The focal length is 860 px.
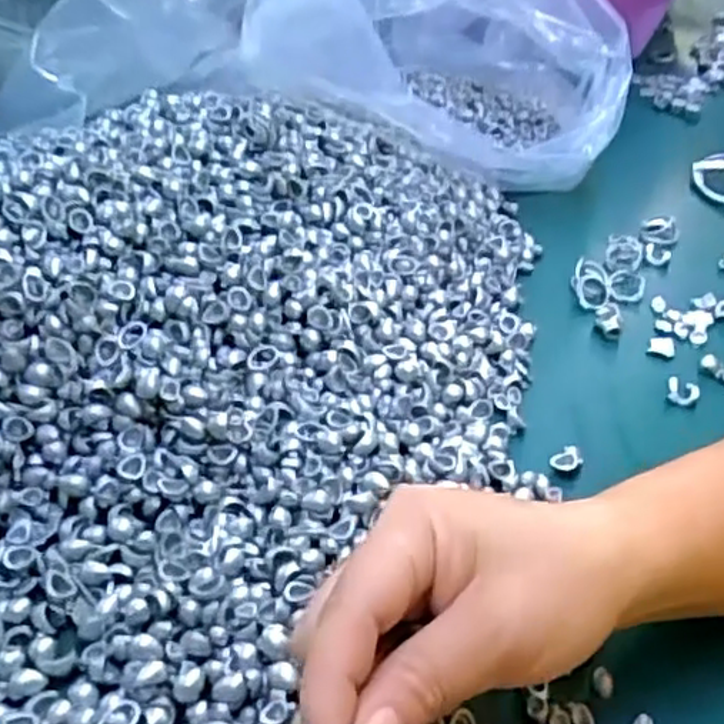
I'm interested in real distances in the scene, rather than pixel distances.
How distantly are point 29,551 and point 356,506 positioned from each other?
0.408ft

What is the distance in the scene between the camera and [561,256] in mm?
497

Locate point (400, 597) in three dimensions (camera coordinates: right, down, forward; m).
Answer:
(0.011, 0.065, 0.238)

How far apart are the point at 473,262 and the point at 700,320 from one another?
0.13 metres

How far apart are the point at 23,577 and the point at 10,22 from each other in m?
0.54

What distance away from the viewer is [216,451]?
37.1 cm

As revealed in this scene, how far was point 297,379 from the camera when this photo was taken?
402 mm

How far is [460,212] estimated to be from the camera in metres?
0.50

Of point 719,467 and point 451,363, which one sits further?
point 451,363

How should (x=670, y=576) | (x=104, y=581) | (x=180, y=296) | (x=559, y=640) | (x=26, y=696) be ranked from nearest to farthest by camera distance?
(x=559, y=640), (x=670, y=576), (x=26, y=696), (x=104, y=581), (x=180, y=296)

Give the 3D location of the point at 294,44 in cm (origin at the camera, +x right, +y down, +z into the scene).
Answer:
(-3.7, -18.3, 50.8)

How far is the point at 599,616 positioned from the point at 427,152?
1.128ft

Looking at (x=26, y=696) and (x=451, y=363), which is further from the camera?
(x=451, y=363)

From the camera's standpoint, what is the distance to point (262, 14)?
1.656 feet

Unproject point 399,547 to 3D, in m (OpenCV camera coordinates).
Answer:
(0.011, 0.053, 0.244)

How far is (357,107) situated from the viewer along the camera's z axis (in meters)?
0.52

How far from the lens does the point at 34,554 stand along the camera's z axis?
1.118ft

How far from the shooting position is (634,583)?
261 millimetres

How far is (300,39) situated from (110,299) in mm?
211

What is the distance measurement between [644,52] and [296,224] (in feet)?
1.32

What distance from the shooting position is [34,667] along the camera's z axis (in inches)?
12.09

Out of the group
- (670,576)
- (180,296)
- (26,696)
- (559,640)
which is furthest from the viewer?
(180,296)
